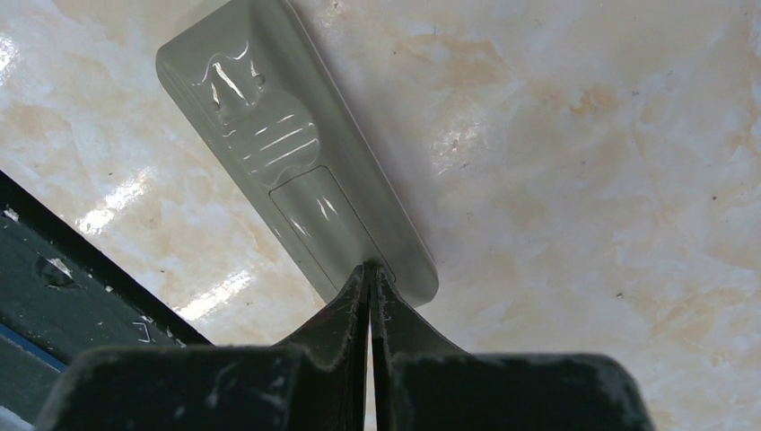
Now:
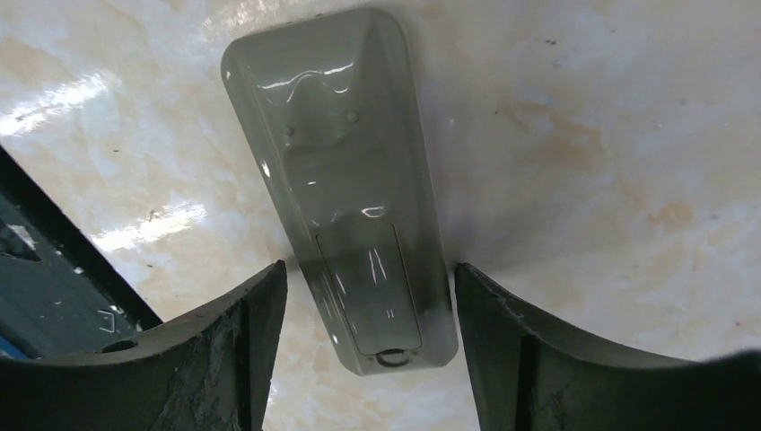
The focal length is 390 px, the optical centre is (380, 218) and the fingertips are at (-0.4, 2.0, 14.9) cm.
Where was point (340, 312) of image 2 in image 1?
[313, 262]
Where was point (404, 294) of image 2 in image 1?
[358, 226]
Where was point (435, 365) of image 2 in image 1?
[424, 301]
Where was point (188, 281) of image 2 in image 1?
[196, 278]
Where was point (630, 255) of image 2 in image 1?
[572, 153]
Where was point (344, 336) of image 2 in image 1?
[325, 286]
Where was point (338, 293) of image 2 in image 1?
[303, 239]
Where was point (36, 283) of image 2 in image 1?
[80, 308]
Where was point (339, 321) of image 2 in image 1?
[316, 270]
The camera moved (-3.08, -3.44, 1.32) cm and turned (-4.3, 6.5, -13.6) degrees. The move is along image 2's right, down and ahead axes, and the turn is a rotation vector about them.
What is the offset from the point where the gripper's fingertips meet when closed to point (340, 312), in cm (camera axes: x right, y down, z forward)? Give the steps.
Match in image 1: (313, 262)
Lens distortion: small
Corrected for the turn = (313, 262) rotated by (4.3, -6.5, 13.6) degrees = (262, 211)
Parallax in y = 211 - 312 = -101 px
Pixels from centre = 211 - 218 = -7 px
Depth = (focal length * move down - pixels from centre * move ahead) / parallax = (390 * (-3.44) - (-7) * 1.32) / (-101) = (-1341.6 - (-9.24)) / (-101) = -1332.36 / (-101) = 13.2 cm
Right of the camera = (x - centre x) * depth / focal length = (340 - 380) * 13.2 / 390 = -1.4 cm
Down from the camera = (y - centre y) * depth / focal length = (312 - 218) * 13.2 / 390 = 3.2 cm
From the fingertips = (right, down, depth) - fingertips = (-1.4, 3.2, 13.2) - (-0.4, 2.0, 14.9) = (-1.0, 1.2, -1.7) cm
Would the fingertips close on that exact spot? yes
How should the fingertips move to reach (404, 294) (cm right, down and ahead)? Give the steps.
Match in image 1: (358, 226)
Lens distortion: small
Corrected for the turn = (358, 226) rotated by (4.3, -6.5, 13.6) degrees = (316, 186)
Parallax in y = 186 - 294 = -108 px
Pixels from centre = 186 - 218 = -32 px
Depth = (focal length * move down - pixels from centre * move ahead) / parallax = (390 * (-3.44) - (-32) * 1.32) / (-108) = (-1341.6 - (-42.24)) / (-108) = -1299.36 / (-108) = 12.0 cm
Right of the camera = (x - centre x) * depth / focal length = (404 - 380) * 12.0 / 390 = 0.7 cm
Down from the camera = (y - centre y) * depth / focal length = (294 - 218) * 12.0 / 390 = 2.3 cm
From the fingertips = (right, down, depth) - fingertips = (0.7, 2.3, 12.0) - (-0.4, 2.0, 14.9) = (1.1, 0.3, -2.9) cm
Would the fingertips close on that exact spot? no
